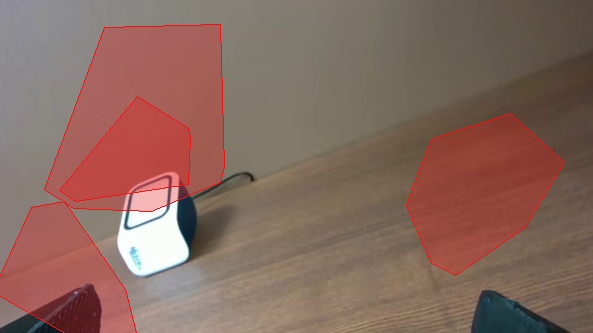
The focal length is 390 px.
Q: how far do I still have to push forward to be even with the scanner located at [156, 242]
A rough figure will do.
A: Around 336 millimetres to go.
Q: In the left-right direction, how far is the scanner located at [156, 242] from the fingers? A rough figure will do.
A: For the scanner located at [156, 242]: 168 millimetres to the left.
